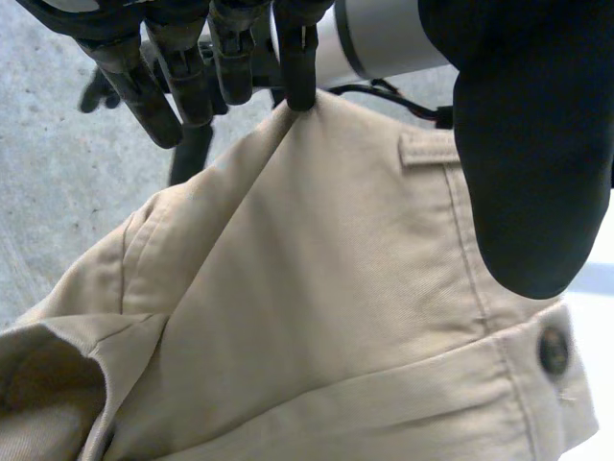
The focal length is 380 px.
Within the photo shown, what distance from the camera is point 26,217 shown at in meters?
0.614

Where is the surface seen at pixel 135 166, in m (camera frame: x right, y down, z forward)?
(-0.331, -0.129, 0.720)

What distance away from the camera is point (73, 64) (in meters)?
0.650

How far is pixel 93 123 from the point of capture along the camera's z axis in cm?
67.3

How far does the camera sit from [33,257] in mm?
621

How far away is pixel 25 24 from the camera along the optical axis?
0.607 meters

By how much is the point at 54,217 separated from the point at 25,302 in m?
0.146

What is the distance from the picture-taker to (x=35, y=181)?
24.46 inches

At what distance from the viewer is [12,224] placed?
1.981ft

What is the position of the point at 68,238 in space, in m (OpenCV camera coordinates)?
(-0.418, 0.009, 0.653)

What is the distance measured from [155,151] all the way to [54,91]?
18.7 cm

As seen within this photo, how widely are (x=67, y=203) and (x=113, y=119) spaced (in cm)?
17.4

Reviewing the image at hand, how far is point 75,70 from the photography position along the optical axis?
25.69 inches

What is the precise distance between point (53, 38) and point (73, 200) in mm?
272

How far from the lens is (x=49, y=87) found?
2.065 feet

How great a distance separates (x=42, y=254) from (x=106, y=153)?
20.7 cm

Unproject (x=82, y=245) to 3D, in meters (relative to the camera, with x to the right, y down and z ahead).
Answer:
(-0.401, 0.021, 0.667)

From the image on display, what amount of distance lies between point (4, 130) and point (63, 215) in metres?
0.156
